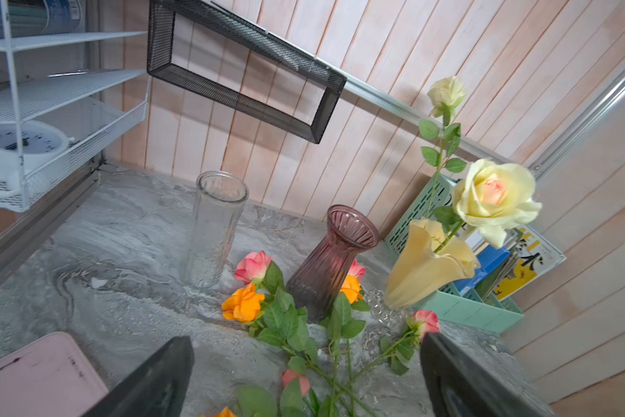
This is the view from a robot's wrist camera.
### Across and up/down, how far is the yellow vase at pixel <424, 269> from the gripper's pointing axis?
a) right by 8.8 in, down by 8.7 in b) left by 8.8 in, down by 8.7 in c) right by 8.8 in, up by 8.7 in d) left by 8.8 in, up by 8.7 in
a

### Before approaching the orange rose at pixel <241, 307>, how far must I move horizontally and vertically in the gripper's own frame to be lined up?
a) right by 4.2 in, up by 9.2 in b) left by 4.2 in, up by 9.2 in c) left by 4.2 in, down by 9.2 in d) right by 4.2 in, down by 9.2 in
c

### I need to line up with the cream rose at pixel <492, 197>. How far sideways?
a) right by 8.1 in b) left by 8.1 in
a

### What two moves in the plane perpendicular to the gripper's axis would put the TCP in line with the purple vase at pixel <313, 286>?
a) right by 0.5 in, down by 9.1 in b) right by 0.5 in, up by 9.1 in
a

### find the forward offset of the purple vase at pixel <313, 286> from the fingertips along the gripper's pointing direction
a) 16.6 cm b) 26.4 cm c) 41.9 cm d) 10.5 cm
b

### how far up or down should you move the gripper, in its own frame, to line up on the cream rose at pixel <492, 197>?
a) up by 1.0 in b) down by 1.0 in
b

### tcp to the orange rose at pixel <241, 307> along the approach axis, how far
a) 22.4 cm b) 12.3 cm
a

